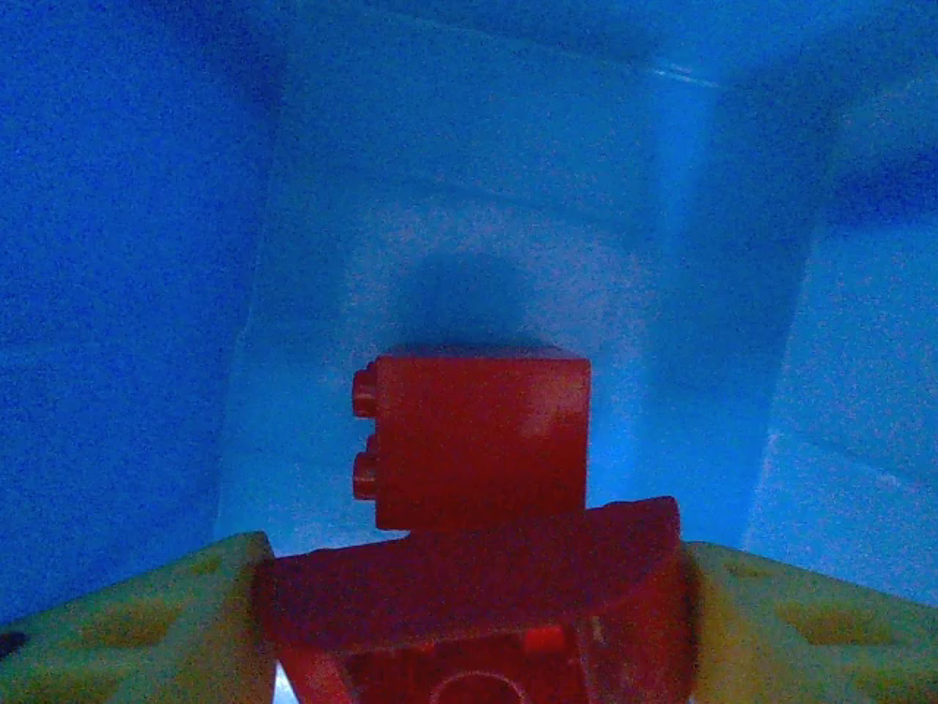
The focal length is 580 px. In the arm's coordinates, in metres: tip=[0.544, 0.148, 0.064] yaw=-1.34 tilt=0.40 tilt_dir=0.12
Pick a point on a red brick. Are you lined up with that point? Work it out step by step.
Red brick: pixel (469, 609)
Where the gripper would land: (479, 571)
Gap right in the image ~ -0.002 m
Gap up in the image ~ 0.005 m, ignoring height (the point only appears below the landing spot because of the viewpoint)
Image right, in the arm's axes = (cos(yaw), sin(yaw)) = (cos(-1.34), sin(-1.34)) = (0.229, -0.973)
Image up, in the arm's axes = (-sin(yaw), cos(yaw)) = (0.973, 0.229)
Move = gap right * image right + gap up * image up = -0.002 * (0.229, -0.973) + 0.005 * (0.973, 0.229) = (0.004, 0.003) m
Target = tip + move = (0.544, 0.148) + (0.004, 0.003) = (0.548, 0.151) m
Length of the move = sqrt(0.004**2 + 0.003**2) = 0.005 m
Lined up (within 0.02 m)? 0.005 < 0.02, so yes
